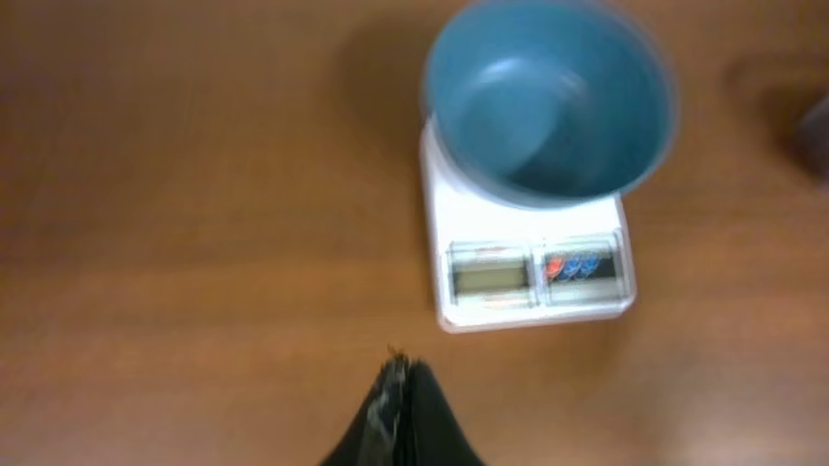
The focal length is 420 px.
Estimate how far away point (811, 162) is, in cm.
39.9
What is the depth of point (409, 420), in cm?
6.6
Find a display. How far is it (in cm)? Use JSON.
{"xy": [479, 277], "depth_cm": 32.5}
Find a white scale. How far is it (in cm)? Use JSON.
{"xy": [534, 264], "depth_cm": 33.0}
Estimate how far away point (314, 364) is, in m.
0.313
